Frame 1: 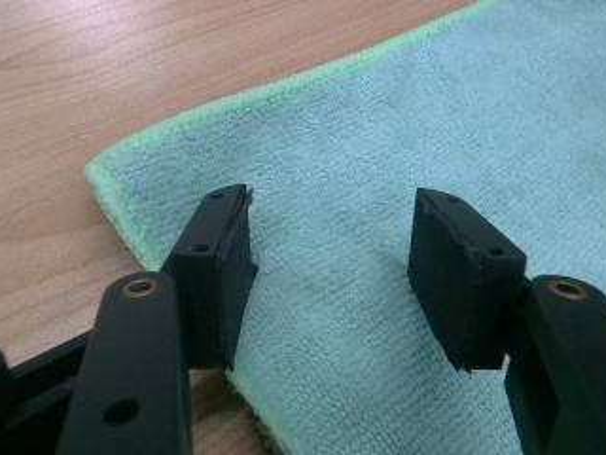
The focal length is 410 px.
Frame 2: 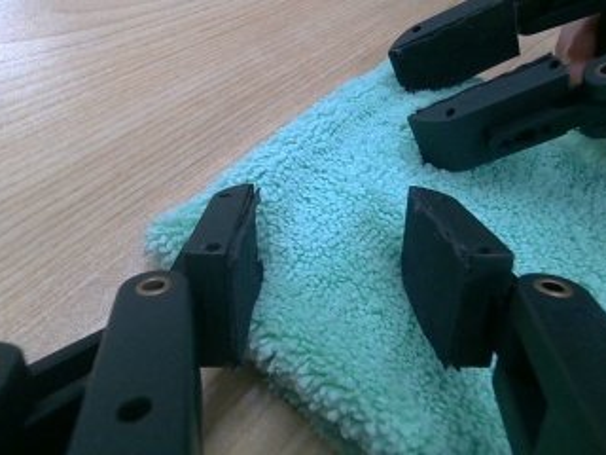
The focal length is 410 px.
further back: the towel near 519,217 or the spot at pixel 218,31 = the spot at pixel 218,31
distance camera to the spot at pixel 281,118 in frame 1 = 4.6 inches
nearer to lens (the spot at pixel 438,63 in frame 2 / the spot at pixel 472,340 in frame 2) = the spot at pixel 472,340 in frame 2
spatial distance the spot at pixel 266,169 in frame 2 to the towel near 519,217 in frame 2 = 2.9 inches
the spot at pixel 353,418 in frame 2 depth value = 3.1 inches
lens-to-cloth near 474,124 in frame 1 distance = 5.4 inches
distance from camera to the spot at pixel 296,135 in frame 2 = 4.7 inches
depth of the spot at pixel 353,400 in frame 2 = 3.2 inches
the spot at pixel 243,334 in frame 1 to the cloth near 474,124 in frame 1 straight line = 4.0 inches
